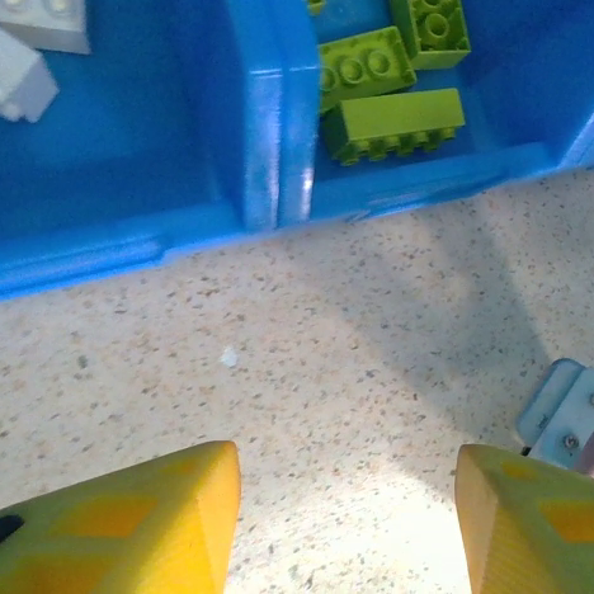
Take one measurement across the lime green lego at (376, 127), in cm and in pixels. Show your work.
Real size ≈ 7.0 cm
Endpoints: (324, 137), (462, 113)
Size in pixels = √((462 − 324)² + (137 − 113)²) = 140 px
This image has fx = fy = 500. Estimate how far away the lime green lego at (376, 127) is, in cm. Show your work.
Distance = focal length × real size / size in pixels = 500 × 7.0 / 140 = 25.0 cm
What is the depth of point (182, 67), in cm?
23.2
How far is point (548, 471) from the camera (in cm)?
7.7
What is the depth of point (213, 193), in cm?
23.3
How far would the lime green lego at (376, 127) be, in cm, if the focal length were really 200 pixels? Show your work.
Distance = focal length × real size / size in pixels = 200 × 7.0 / 140 = 10.0 cm
